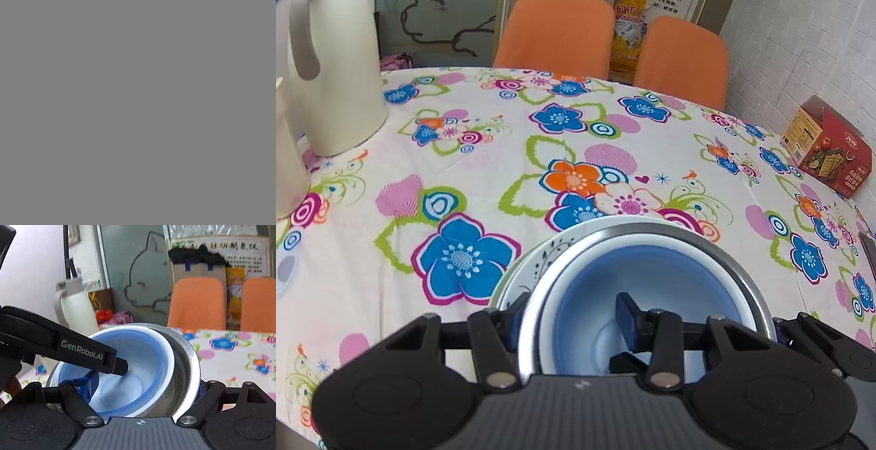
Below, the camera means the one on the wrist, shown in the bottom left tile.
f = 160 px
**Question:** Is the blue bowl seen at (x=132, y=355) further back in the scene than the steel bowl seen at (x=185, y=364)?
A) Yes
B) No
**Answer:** A

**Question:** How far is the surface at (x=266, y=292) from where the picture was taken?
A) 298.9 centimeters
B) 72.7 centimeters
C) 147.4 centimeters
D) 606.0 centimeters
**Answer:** B

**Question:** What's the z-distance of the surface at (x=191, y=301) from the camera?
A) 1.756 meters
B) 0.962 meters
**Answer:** B

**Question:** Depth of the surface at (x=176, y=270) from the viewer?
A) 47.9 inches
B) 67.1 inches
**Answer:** A

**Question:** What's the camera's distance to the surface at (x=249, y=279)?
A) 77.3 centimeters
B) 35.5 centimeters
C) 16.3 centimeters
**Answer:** A

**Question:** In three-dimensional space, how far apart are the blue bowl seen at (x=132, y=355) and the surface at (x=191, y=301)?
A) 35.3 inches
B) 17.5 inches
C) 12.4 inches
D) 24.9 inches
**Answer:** A

